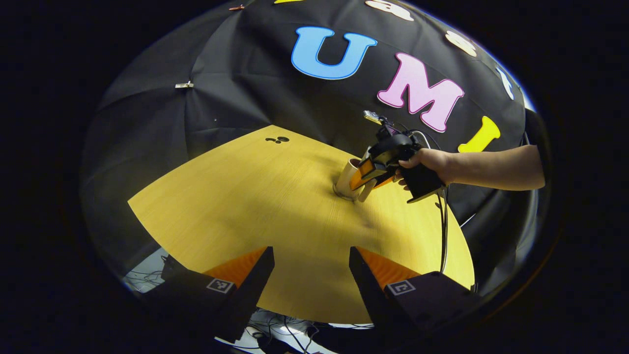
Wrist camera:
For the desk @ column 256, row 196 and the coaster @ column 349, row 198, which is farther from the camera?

The coaster.

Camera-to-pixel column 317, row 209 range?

364mm.

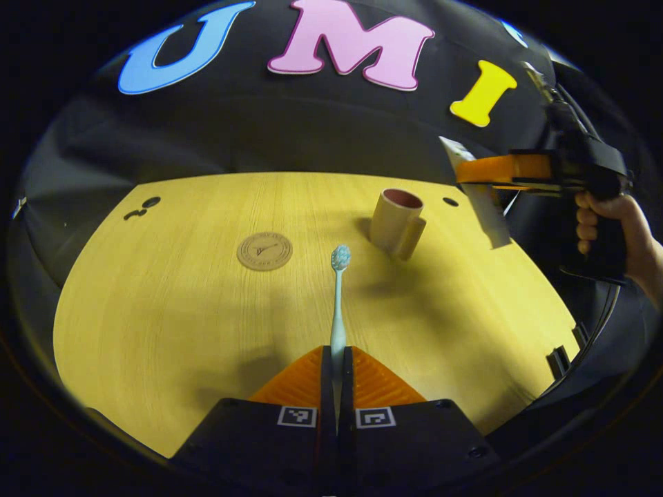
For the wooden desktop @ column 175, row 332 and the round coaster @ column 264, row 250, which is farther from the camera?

The round coaster.

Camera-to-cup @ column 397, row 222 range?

329mm.

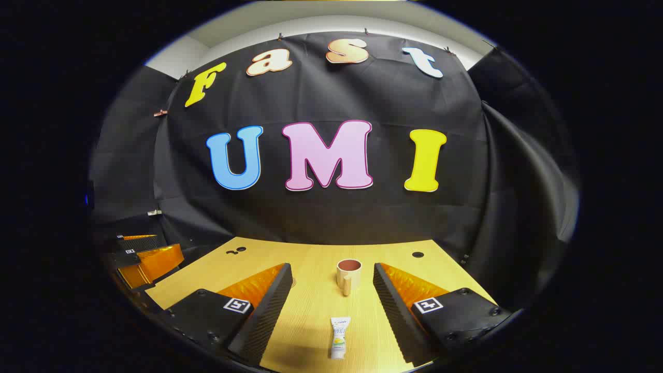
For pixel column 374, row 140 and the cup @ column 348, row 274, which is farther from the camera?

Pixel column 374, row 140.

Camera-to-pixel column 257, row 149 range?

637mm.

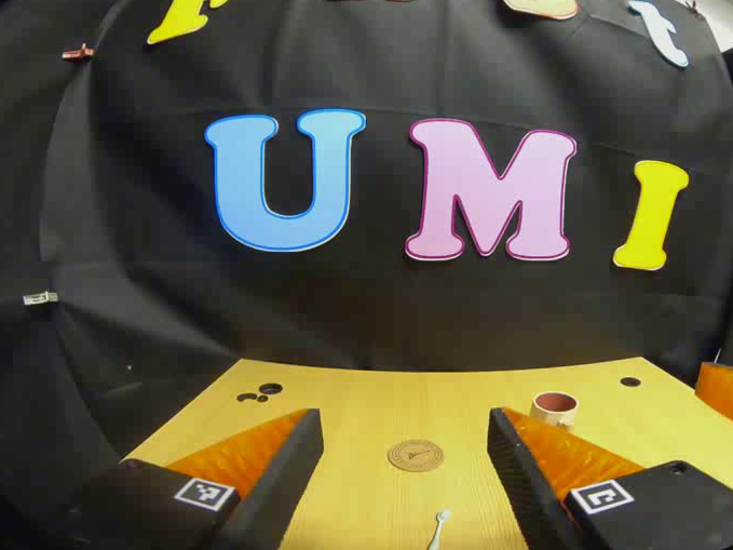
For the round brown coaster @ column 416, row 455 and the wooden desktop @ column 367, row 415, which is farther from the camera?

The wooden desktop.

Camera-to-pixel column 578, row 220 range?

623mm.

